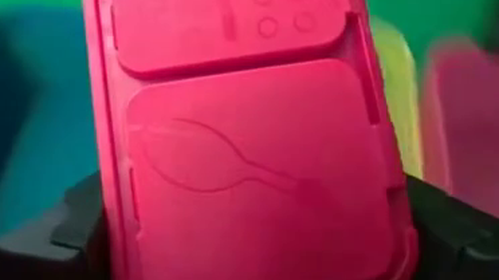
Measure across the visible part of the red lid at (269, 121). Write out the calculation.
Real size: about 4.4 cm
Opposite edges: (100, 145), (384, 105)
Apparent size = sqrt((384 - 100)^2 + (145 - 105)^2) = 287 px
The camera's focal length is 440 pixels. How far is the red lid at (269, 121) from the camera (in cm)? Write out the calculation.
Depth = focal length * real size / apparent size = 440 * 4.4 / 287 = 6.7 cm
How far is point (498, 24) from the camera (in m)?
0.115
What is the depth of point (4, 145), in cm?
30.6
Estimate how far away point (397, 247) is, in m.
0.064
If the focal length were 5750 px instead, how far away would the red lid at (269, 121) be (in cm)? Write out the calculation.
Depth = focal length * real size / apparent size = 5750 * 4.4 / 287 = 88.2 cm
